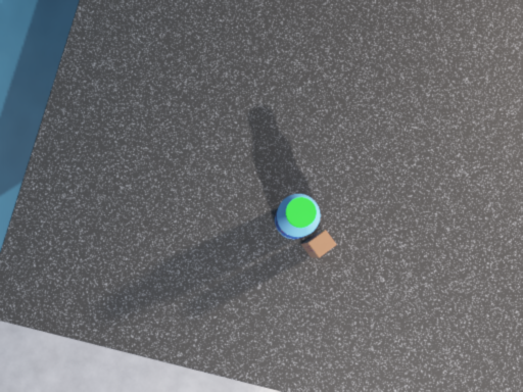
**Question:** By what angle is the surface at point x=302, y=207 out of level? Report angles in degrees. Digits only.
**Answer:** 0

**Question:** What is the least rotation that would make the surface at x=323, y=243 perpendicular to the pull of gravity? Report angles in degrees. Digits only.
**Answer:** 0

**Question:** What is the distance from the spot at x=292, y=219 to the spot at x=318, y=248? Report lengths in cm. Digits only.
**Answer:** 5.3

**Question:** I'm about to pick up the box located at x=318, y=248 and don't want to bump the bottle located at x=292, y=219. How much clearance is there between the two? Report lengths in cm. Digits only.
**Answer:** 0.6

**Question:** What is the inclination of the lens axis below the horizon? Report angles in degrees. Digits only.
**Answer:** 83

